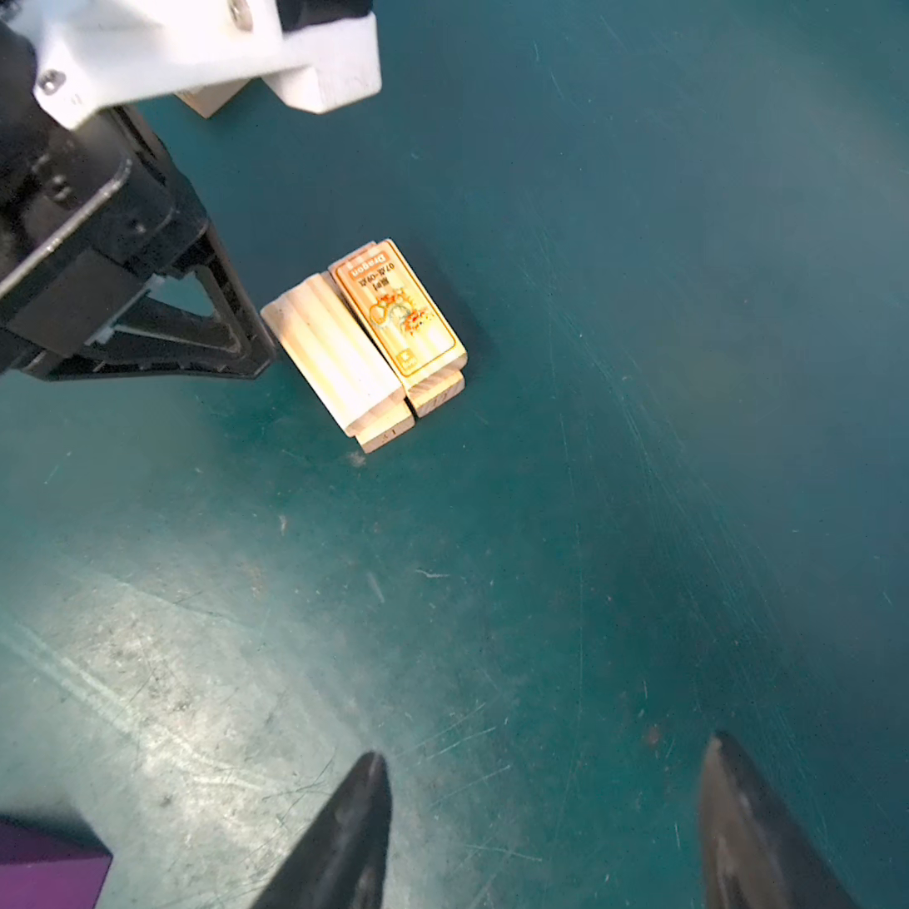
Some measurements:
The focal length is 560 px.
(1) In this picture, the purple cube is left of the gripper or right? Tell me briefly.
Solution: Going by the photo, left.
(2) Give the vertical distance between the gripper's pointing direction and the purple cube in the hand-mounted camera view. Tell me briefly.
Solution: You need 11 centimeters down.
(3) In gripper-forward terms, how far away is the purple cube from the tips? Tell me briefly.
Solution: The purple cube is 4 centimeters ahead.
